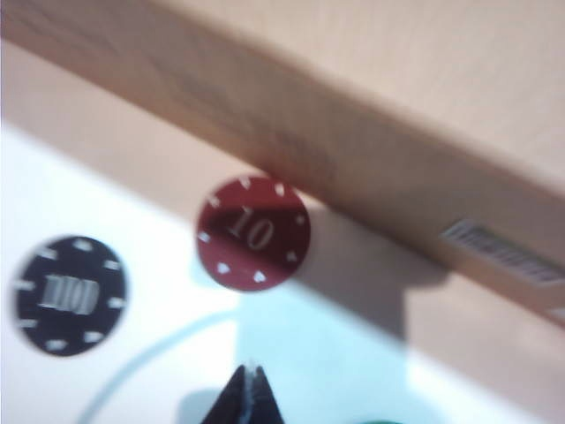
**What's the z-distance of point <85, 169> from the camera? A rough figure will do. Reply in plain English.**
It's 14 cm away.

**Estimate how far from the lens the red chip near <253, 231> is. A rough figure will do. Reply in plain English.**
Depth: 13 cm.

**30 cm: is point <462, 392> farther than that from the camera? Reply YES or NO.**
NO.

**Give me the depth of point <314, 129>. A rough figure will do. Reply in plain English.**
Roughly 9 cm.

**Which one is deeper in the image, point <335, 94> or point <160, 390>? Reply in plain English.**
Point <160, 390> is the farther one.

